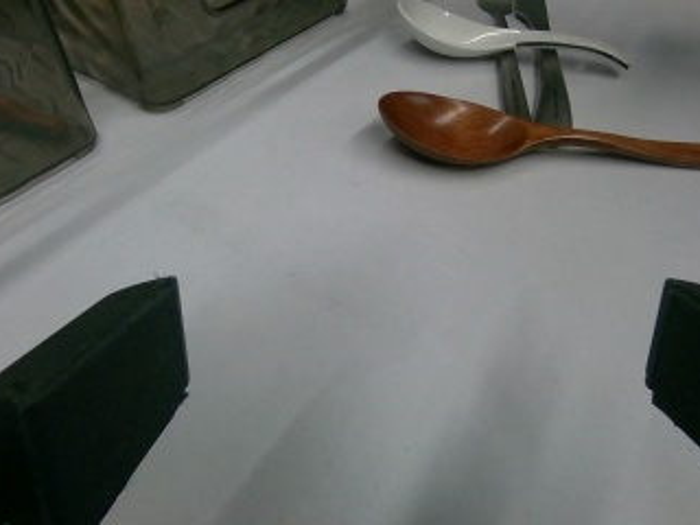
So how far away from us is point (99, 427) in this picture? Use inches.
Roughly 2.6 in
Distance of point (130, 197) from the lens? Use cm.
Roughly 17.7 cm
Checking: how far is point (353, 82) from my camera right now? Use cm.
Roughly 23.7 cm
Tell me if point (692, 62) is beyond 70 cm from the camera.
No
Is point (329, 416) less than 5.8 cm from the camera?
No
